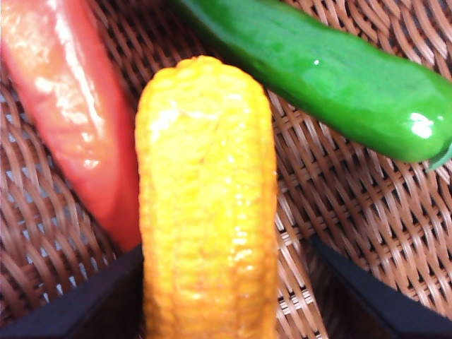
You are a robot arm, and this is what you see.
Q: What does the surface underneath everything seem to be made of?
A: Woven wicker
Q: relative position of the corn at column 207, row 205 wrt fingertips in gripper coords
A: Left 0.8cm, then up 2.9cm, then back 2.2cm.
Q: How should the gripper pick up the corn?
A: Grip it gently across its sides
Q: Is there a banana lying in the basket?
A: No, there is no banana in view.
